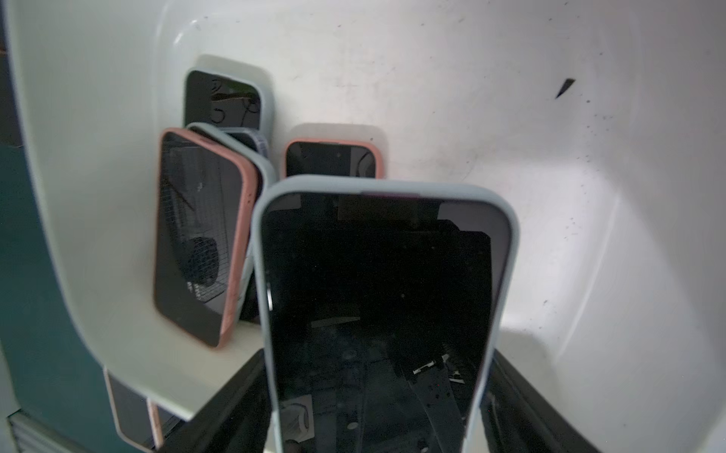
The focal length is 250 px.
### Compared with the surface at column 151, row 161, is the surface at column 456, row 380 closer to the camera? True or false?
True.

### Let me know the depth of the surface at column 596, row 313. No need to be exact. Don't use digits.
Fourteen centimetres.

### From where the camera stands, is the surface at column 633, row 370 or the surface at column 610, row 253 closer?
The surface at column 633, row 370.

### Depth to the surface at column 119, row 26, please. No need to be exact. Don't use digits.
Seventeen centimetres.

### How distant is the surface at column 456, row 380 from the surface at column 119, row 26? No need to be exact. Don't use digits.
Twenty-seven centimetres.

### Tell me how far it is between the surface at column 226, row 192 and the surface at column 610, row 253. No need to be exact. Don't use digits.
Twenty-three centimetres.

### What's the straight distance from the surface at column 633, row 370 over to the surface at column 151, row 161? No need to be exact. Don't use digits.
Thirty-three centimetres.

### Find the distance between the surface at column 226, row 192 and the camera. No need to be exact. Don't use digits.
Sixteen centimetres.

